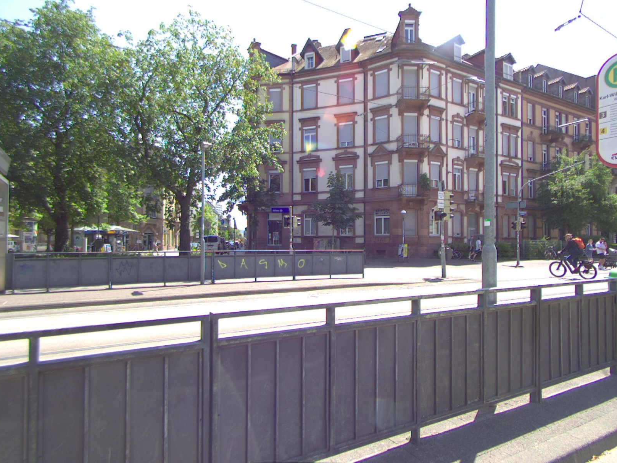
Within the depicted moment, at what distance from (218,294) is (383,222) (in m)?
23.5

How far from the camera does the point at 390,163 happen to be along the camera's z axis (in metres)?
30.6

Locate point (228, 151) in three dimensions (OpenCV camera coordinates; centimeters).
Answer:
(-339, -329, 1611)

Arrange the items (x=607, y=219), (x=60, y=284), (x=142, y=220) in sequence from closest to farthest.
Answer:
(x=60, y=284) < (x=607, y=219) < (x=142, y=220)

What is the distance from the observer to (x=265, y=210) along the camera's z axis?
113 feet

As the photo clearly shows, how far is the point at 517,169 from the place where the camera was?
37328mm

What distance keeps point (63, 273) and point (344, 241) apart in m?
24.7

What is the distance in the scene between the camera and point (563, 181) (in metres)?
33.3

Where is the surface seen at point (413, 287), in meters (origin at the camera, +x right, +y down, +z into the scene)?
(3.19, 1.63, 11.63)

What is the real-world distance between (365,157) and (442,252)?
17821mm

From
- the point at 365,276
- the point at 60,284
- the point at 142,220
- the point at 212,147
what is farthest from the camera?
the point at 142,220

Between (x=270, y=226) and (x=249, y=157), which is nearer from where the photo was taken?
(x=249, y=157)

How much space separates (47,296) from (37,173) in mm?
13818

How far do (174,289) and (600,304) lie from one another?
880 centimetres

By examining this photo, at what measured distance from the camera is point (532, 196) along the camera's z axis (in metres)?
37.3

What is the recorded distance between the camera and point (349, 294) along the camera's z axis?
9940 mm

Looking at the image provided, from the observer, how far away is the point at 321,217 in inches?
1119

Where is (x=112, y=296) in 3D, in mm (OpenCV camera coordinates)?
(-4463, 1428, 8547)

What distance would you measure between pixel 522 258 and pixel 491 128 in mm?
28984

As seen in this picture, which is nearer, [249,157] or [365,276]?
[365,276]

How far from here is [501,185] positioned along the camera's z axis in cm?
3867

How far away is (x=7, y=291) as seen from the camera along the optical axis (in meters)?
8.99
